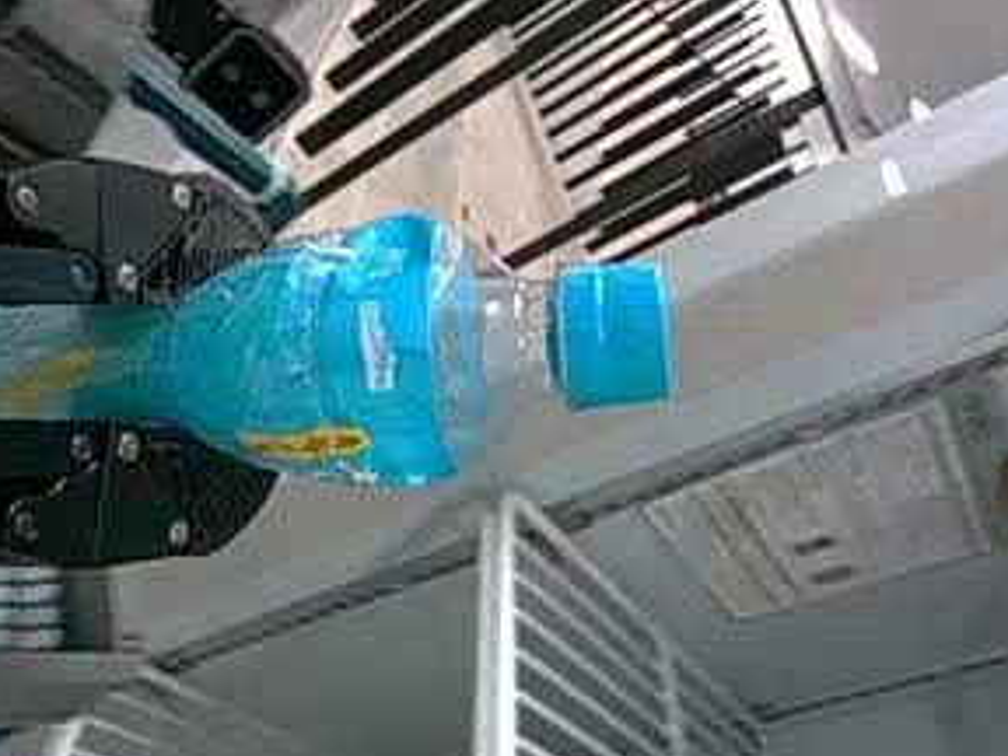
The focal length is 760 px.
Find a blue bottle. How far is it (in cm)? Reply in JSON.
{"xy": [355, 358], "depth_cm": 10.9}
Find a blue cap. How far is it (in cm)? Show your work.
Position in the image: (610, 327)
Edges: (605, 268), (614, 404)
Span in pixels = √((614 − 605)² + (404 − 268)²) = 136 px
Physical span ≈ 2.1 cm
Distance = focal length × physical span ÷ span in pixels = 760 × 2.1 ÷ 136 = 11.7 cm
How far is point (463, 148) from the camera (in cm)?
232.0
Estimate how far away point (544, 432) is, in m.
0.33
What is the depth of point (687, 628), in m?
0.45
